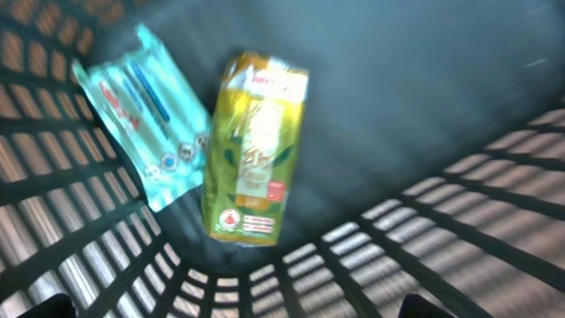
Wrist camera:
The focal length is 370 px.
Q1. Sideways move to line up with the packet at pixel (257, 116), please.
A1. 2.0 cm right.

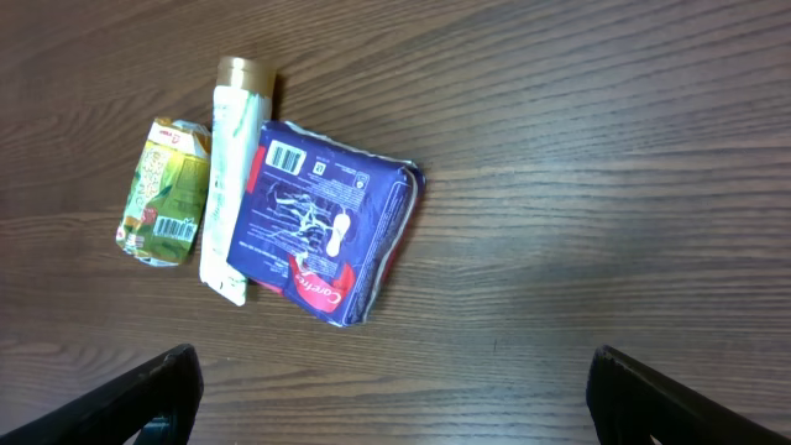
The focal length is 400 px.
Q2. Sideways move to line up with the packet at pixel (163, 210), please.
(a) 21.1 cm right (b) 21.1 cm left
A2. b

